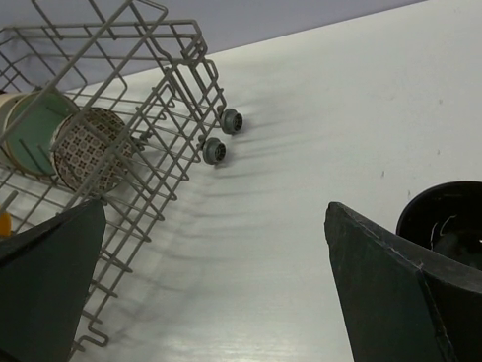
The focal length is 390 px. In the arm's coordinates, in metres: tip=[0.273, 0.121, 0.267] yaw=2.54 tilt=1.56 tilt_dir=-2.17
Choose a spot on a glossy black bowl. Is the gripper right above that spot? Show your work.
Glossy black bowl: pixel (477, 224)
Where the gripper would land: (332, 359)
Gap right in the image: about 0.145 m
Gap up in the image: about 0.091 m
Image right, in the arm's axes = (cos(yaw), sin(yaw)) = (cos(2.54), sin(2.54)) = (-0.824, 0.566)
Image up, in the arm's axes = (-sin(yaw), cos(yaw)) = (-0.566, -0.824)
Move = gap right * image right + gap up * image up = 0.145 * (-0.824, 0.566) + 0.091 * (-0.566, -0.824) = (-0.171, 0.007) m
Target = tip + move = (0.273, 0.121) + (-0.171, 0.007) = (0.102, 0.128) m
Length of the move = sqrt((-0.171)^2 + 0.007^2) = 0.171 m
Lined up (within 0.02 m)? 0.171 >= 0.02, so no
